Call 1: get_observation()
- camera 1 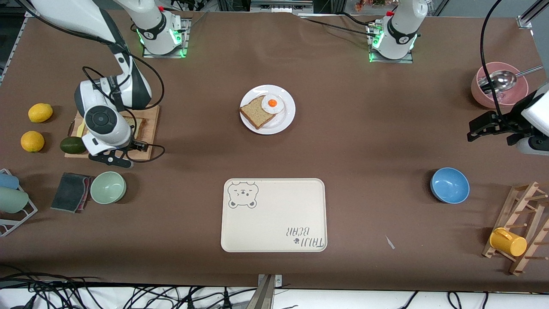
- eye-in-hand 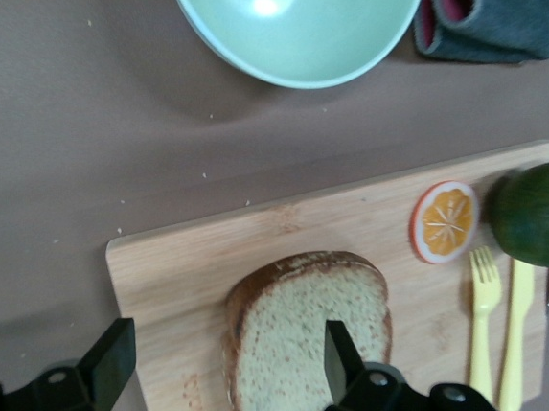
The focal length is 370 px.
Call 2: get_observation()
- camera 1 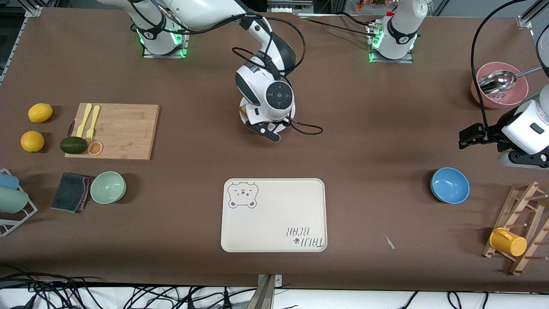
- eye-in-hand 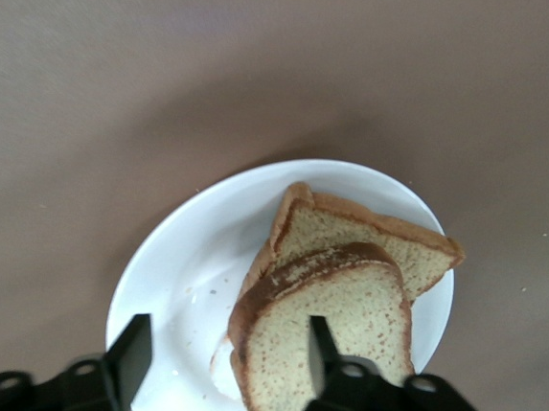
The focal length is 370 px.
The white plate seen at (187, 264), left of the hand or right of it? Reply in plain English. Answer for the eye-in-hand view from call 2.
I'm going with left.
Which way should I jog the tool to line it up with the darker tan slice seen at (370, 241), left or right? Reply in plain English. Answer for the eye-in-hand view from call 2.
My answer: right.
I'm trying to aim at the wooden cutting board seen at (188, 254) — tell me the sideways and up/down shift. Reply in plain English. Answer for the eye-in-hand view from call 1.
That's 0.026 m to the left and 0.025 m up.
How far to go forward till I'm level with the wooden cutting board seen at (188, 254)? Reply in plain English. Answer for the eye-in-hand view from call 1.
0.041 m from the fingertips.
